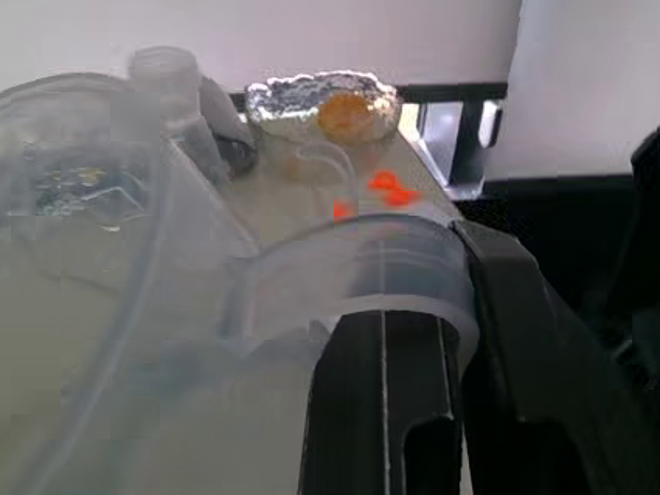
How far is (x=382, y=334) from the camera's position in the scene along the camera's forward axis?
68 millimetres

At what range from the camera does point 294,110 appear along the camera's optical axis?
2.075ft

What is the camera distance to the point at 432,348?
0.066 meters

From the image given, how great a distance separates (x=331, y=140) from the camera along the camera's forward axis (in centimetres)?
62.9

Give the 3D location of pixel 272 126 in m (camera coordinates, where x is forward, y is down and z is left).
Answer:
(0.616, -0.123, 0.058)

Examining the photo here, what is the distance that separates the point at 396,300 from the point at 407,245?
0.033ft

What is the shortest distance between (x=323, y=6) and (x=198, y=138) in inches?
15.48

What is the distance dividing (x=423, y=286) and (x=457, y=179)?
990 mm

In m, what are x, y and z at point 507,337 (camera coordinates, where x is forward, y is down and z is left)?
(0.066, 0.010, -0.019)

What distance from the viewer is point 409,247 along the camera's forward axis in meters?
0.079

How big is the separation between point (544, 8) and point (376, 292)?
36.32 inches

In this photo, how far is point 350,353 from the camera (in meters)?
0.067

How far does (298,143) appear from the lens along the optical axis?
2.011ft

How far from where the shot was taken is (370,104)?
0.647 metres

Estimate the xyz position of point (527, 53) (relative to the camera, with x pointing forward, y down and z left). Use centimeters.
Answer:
(90.6, -29.7, -30.1)

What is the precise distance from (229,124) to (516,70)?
54.1 cm

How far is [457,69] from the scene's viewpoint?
90.4cm
